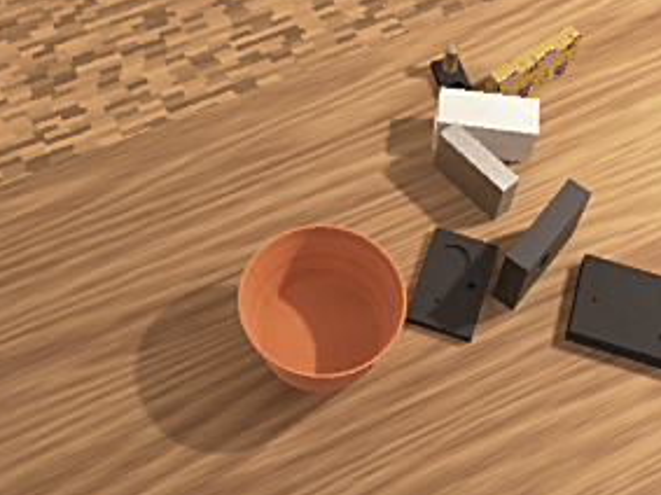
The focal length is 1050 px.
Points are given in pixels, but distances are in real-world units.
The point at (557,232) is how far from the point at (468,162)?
131mm
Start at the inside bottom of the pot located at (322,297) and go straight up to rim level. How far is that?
79mm
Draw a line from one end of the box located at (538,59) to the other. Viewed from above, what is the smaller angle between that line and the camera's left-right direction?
36°
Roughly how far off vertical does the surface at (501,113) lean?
90°
